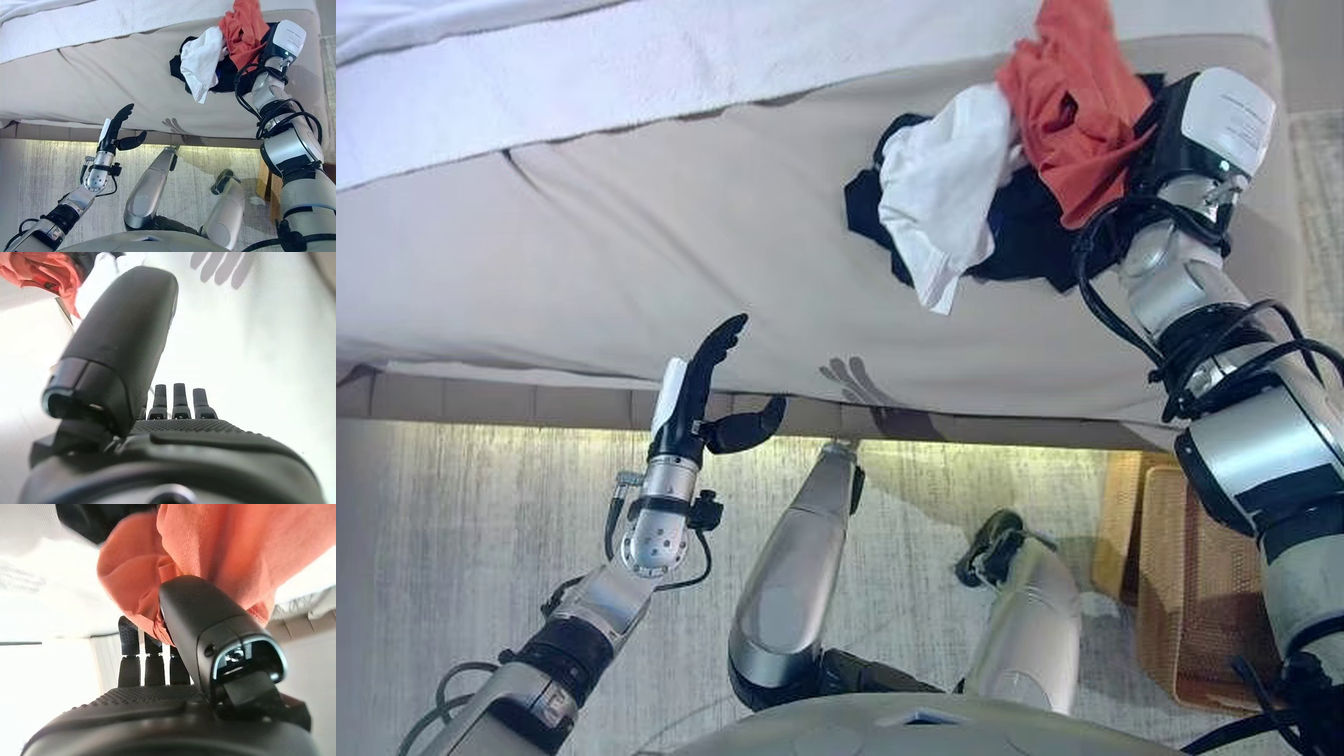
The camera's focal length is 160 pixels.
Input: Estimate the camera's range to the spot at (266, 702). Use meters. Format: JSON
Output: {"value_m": 0.047}
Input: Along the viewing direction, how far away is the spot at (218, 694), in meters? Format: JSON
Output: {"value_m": 0.054}
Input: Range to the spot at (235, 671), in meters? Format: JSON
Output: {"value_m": 0.054}
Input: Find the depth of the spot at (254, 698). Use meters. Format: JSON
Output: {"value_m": 0.048}
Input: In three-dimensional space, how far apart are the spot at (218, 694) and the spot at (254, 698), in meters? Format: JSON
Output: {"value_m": 0.011}
